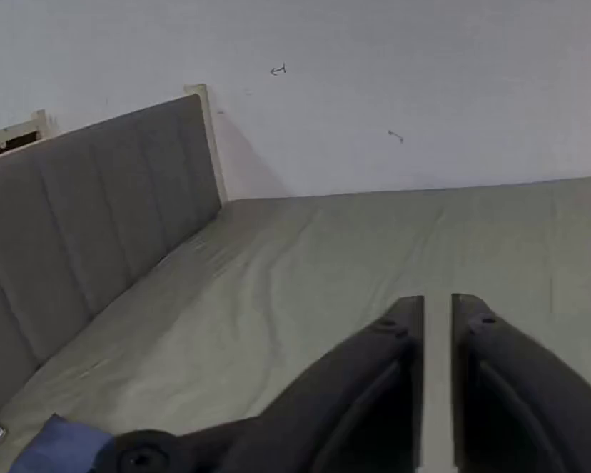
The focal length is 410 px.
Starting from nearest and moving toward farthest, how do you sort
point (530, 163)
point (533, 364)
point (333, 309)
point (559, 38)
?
point (533, 364), point (333, 309), point (559, 38), point (530, 163)

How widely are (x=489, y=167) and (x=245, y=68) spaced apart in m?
0.79

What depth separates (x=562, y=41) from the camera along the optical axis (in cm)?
82.0

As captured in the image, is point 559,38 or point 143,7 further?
point 143,7

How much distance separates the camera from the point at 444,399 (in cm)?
47.6

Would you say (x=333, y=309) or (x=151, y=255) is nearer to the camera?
(x=333, y=309)

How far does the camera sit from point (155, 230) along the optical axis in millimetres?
1023

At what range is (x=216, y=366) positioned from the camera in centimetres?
63.8

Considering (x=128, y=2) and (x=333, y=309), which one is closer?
(x=333, y=309)

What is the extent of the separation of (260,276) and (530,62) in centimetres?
87.7

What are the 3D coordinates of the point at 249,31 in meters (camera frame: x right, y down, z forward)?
(-0.165, -0.583, 1.111)

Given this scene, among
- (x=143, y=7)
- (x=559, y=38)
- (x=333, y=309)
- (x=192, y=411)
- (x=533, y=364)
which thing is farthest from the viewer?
(x=143, y=7)

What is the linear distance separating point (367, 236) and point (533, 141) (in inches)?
21.83

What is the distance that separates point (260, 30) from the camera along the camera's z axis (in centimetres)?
109.7

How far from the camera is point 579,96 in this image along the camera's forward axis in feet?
2.85

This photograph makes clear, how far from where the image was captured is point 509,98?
946 mm

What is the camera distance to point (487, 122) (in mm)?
997

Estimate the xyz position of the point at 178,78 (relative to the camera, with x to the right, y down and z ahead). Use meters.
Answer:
(-0.409, -0.481, 1.263)

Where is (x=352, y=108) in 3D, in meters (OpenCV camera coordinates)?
(0.154, -0.362, 1.111)

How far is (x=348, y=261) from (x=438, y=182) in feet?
1.49

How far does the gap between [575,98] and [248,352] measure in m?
1.03

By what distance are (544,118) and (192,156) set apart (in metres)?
1.02

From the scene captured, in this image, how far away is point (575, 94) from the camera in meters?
0.87
